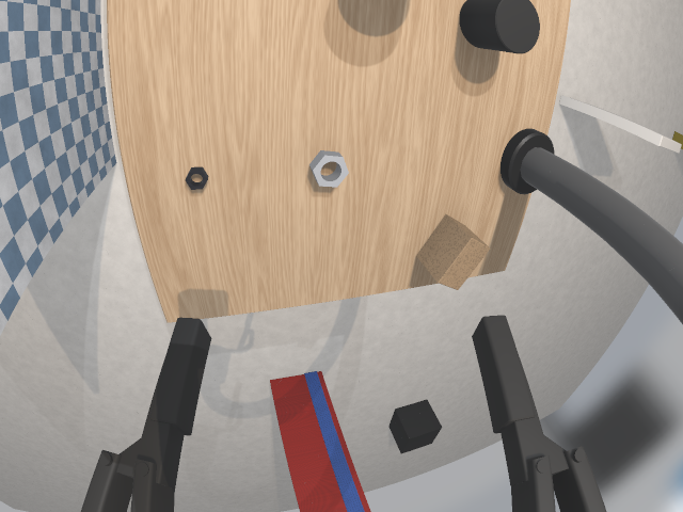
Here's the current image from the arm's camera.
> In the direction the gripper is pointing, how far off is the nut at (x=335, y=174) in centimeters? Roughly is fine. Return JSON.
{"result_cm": 23}
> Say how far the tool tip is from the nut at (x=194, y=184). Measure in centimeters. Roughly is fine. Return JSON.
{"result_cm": 24}
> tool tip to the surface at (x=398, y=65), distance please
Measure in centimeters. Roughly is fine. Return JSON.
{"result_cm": 28}
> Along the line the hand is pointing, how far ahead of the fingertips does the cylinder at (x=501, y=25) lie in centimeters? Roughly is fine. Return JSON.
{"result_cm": 25}
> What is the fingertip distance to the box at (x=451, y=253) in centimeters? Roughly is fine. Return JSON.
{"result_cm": 30}
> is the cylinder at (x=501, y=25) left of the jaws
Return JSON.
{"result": false}
